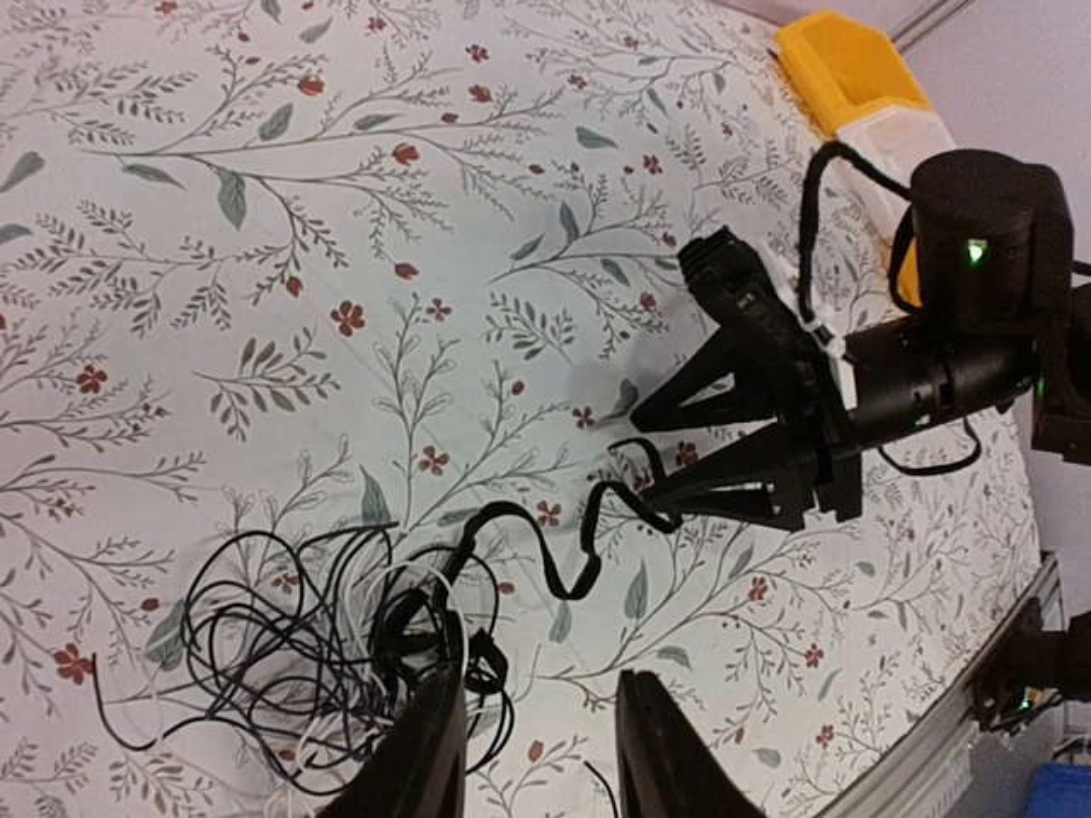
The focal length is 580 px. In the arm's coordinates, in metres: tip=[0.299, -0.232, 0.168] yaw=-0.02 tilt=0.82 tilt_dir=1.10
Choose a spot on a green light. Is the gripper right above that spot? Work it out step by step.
Green light: at (975, 246)
Where the gripper would land: (384, 610)
Error right in the image ≈ 0.168 m
Error up in the image ≈ 0.126 m
Image right, in the arm's axes = (cos(yaw), sin(yaw)) = (cos(-0.02), sin(-0.02)) = (1.000, -0.020)
Image up, in the arm's axes = (-sin(yaw), cos(yaw)) = (0.020, 1.000)
Move = error right × image right + error up × image up = 0.168 × (1.000, -0.020) + 0.126 × (0.020, 1.000) = (0.171, 0.123) m
New position = tip + move = (0.299, -0.232) + (0.171, 0.123) = (0.470, -0.109) m
Distance to move = √(0.171² + 0.123²) = 0.211 m
Lined up (within 0.02 m)? 0.211 ≥ 0.02, so no
